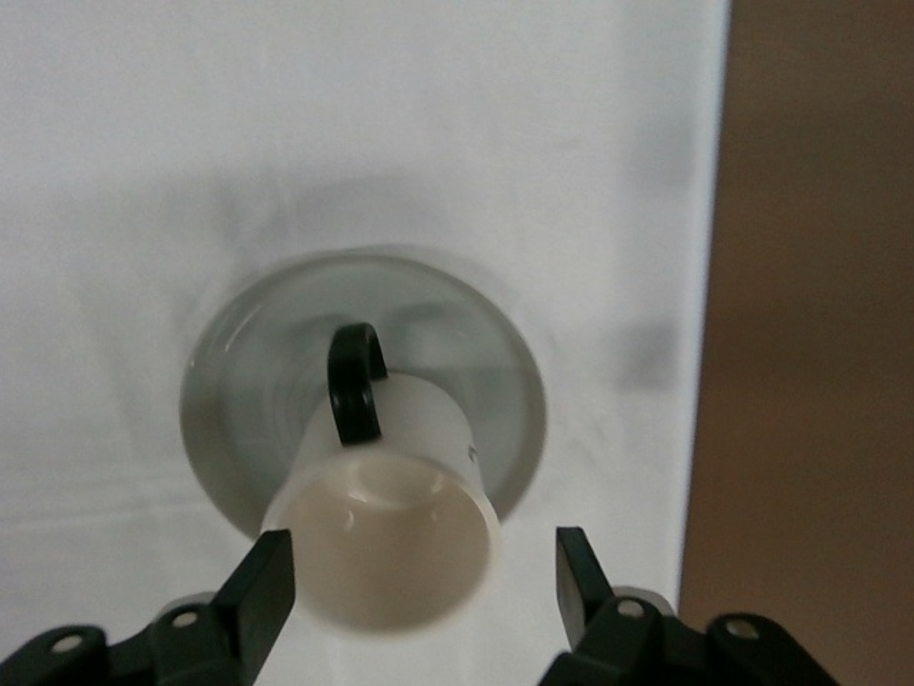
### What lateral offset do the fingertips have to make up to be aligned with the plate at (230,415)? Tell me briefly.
About 10.6 centimeters left, I think.

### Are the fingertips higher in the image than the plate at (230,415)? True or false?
False.

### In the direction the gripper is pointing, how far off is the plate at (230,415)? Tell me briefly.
12.2 centimeters more.

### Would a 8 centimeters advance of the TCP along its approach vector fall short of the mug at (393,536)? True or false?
True.

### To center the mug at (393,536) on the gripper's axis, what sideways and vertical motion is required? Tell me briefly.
You'd move 2.2 centimeters left and 5.1 centimeters down.

